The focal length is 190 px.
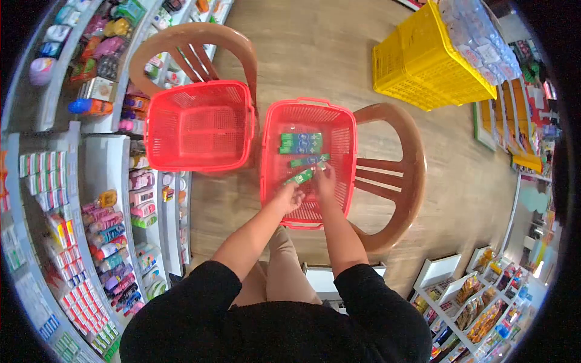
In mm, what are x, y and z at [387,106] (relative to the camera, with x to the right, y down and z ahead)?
(278, -194, 410)

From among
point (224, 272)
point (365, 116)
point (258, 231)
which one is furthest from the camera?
point (365, 116)

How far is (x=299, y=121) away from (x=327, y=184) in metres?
0.295

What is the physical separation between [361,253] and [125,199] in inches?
30.50

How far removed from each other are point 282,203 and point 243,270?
22.4 centimetres

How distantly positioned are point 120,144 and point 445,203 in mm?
2198

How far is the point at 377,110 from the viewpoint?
44.1 centimetres

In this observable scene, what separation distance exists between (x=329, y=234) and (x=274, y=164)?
38.1 cm

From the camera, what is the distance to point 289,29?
960 mm

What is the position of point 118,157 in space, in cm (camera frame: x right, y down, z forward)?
(-56.3, -7.9, 45.3)

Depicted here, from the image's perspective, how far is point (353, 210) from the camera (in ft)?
4.120

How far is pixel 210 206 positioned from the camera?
114.4cm

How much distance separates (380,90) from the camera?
107.4 cm

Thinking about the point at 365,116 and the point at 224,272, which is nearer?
the point at 224,272

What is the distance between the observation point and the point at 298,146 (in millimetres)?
733

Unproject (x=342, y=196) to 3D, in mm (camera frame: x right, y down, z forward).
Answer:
(204, 54, 607)

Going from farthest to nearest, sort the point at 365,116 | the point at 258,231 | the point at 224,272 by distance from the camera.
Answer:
the point at 365,116
the point at 258,231
the point at 224,272

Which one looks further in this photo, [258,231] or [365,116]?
[365,116]

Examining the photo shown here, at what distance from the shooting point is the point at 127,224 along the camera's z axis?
0.511m

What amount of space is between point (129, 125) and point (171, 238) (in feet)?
2.344

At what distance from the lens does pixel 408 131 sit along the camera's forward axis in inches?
14.83

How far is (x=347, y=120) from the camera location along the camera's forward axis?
0.556 meters
